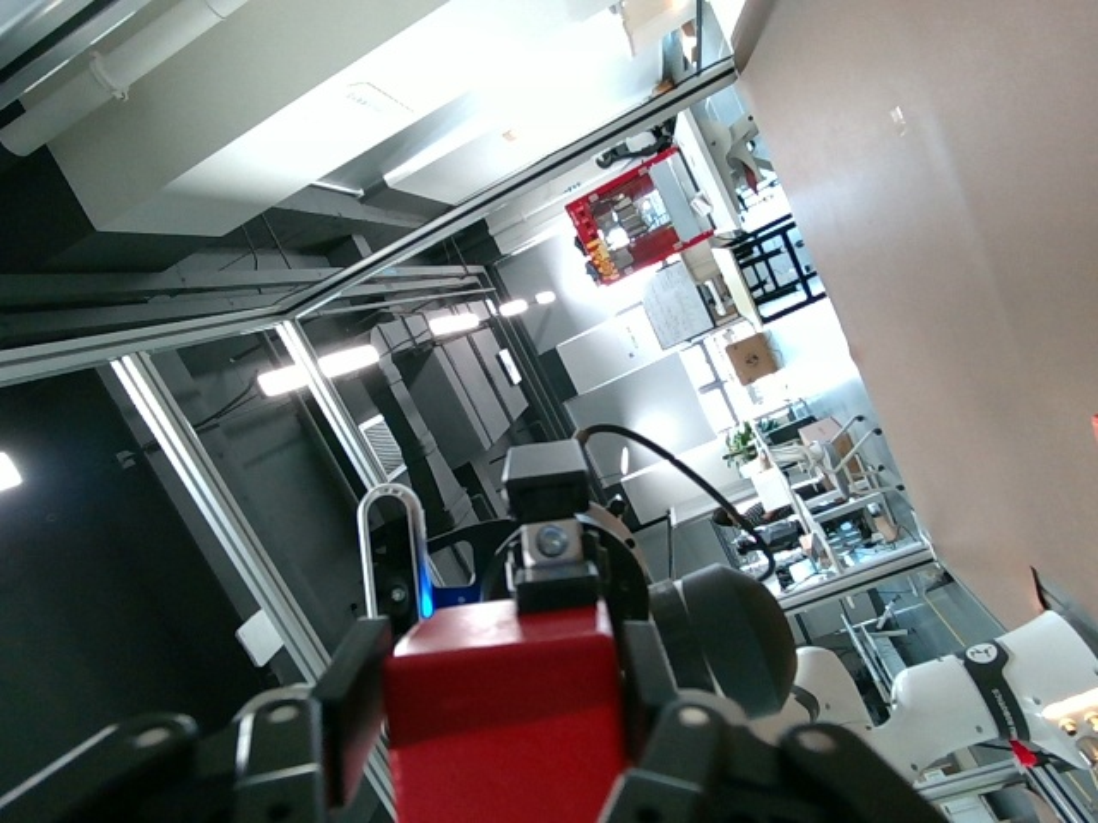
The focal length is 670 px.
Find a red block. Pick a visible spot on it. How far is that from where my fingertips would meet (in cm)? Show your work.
Where the fingertips would meet: at (509, 655), depth ≈ 16.4 cm
Red block: at (501, 698), depth ≈ 13.8 cm
Ahead = object depth − fingertip depth = 13.8 − 16.4 = -2.6 cm
Right of the fingertips ≈ 0.0 cm
Down from the fingertips ≈ 0.0 cm
Total distance = √(ahead² + right² + down²) = √((-2.6)² + 0.0² + 0.0²) = 2.6 cm
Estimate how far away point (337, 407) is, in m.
1.669
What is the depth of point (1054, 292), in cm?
59.0
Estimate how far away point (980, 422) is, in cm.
89.9
